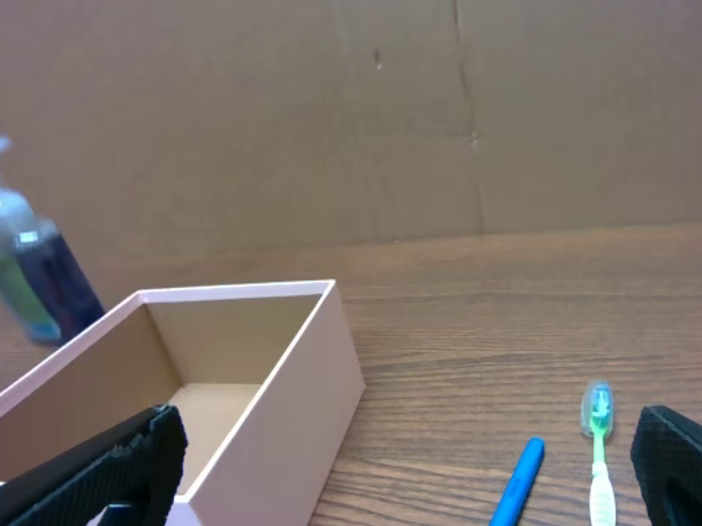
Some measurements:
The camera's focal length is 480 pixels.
Input: Was the camera aimed too far right to have the bottle at pixel (24, 257) centred?
Output: yes
Input: If the gripper moved sideways into the bottle at pixel (24, 257), which side of the gripper, left or right, would lead into the contact, as the camera sees it?
Output: left
